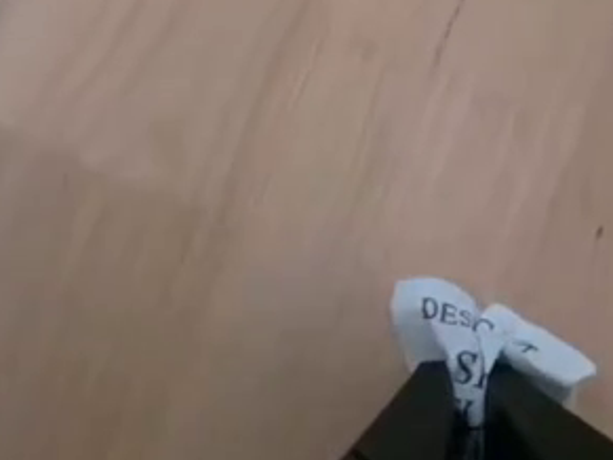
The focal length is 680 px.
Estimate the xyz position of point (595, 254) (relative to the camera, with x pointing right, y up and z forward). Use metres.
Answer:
(0.047, -0.004, 0.107)

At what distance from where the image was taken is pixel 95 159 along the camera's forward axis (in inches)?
4.24

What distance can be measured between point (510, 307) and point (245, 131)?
1.95 inches

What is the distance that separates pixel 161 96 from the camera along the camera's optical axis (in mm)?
110

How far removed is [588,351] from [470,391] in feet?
0.072

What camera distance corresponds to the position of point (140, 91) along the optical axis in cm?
11.0

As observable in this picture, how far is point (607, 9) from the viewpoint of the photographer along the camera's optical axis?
0.377 feet

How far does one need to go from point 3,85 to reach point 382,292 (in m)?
0.064

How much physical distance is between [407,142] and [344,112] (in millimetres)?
11

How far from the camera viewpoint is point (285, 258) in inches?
4.16

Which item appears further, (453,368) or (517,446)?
(453,368)

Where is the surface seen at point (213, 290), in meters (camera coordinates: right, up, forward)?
(-0.013, -0.009, 0.105)

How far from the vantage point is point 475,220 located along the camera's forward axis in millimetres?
107

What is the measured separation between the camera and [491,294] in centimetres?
10.5

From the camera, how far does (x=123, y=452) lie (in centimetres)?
10.2

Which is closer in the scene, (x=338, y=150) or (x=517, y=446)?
(x=517, y=446)

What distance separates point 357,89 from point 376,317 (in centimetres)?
3.6

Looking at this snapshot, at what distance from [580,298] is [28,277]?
3.31 inches

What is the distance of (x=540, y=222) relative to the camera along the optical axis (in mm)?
108

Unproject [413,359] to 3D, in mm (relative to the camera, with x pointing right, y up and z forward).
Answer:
(16, -20, 102)
